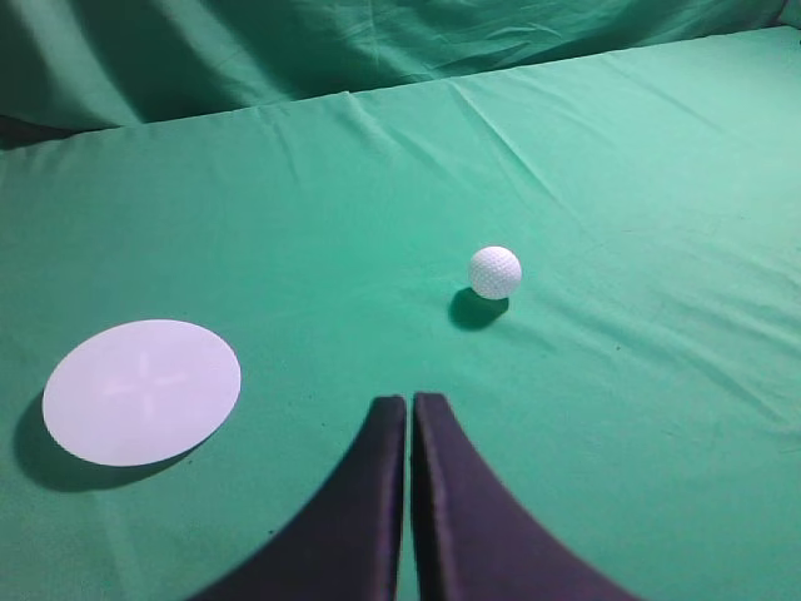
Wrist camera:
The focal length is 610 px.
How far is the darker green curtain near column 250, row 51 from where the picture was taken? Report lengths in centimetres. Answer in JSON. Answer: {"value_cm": 71.8}
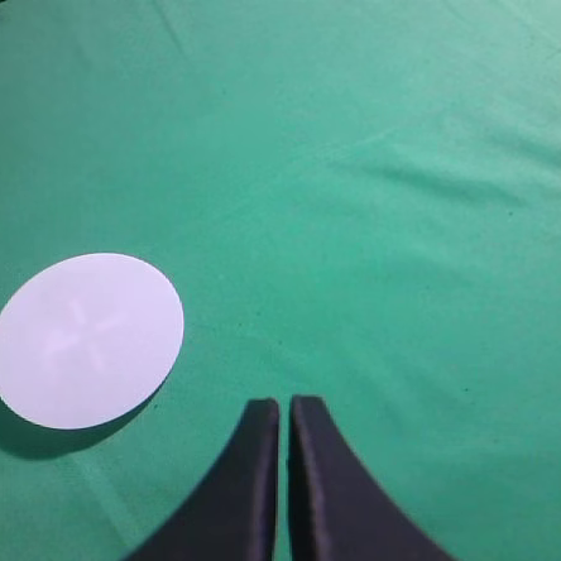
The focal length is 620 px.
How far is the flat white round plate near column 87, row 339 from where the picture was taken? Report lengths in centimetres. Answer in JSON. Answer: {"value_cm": 38.2}
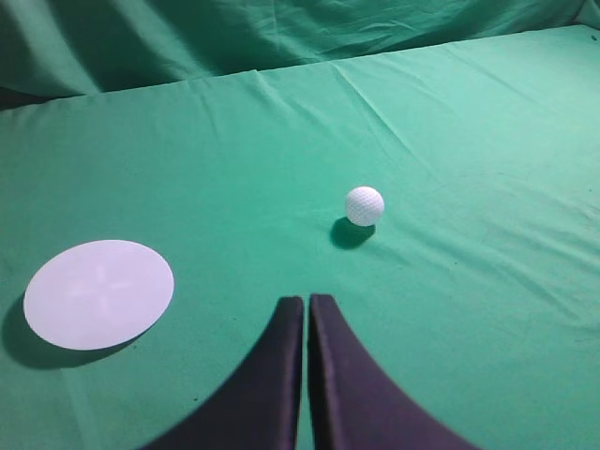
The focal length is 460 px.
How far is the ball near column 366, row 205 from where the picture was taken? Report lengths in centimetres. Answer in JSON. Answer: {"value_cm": 44.2}
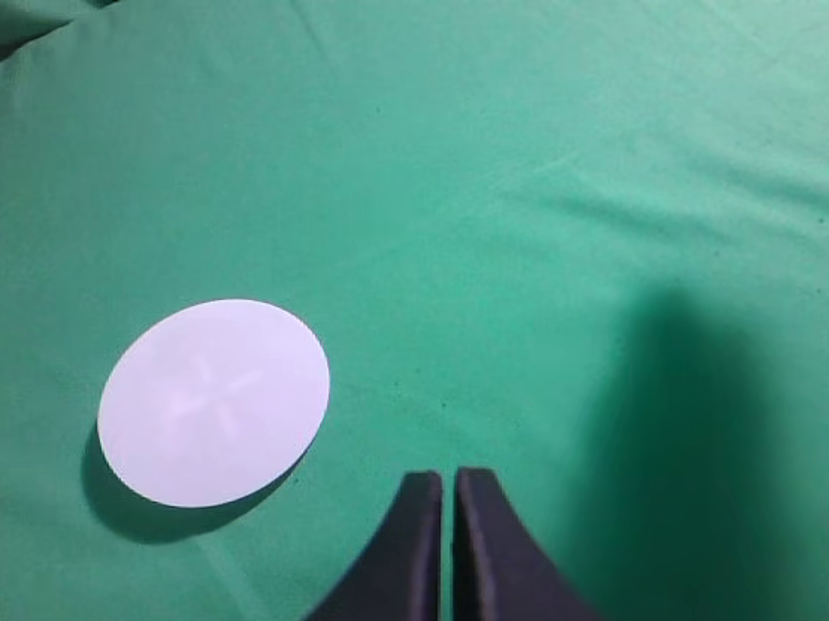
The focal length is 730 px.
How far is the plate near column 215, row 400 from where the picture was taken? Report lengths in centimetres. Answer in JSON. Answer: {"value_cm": 38.2}
